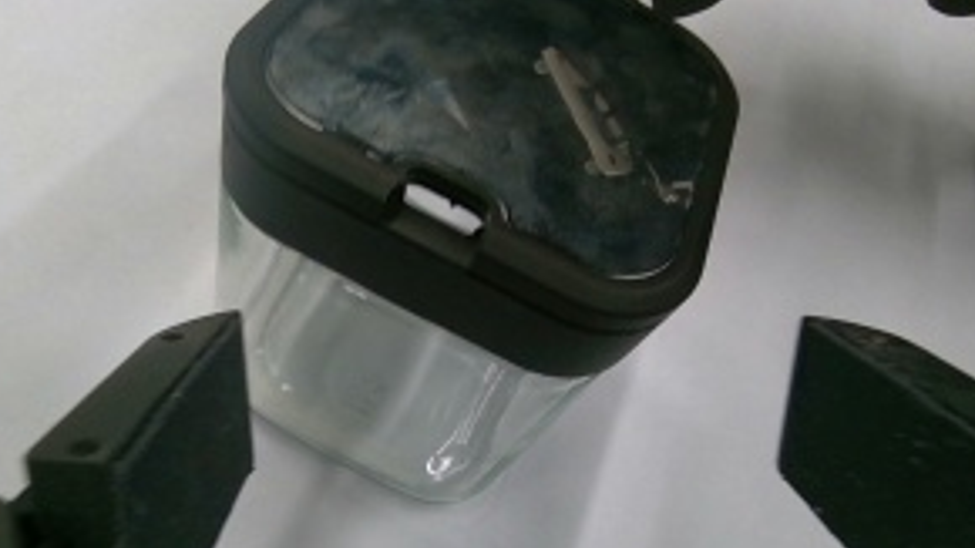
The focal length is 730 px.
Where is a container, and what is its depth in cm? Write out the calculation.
Location: (482, 119)
Edge pixels: (225, 92), (660, 321)
Size in pixels = √((660 - 225)² + (321 - 92)²) = 492 px
True size ≈ 6.8 cm
Distance = focal length · true size / size in pixels = 730 · 6.8 / 492 = 10.1 cm
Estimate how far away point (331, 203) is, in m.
0.095
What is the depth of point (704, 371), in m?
0.209
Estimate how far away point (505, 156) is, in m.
0.105
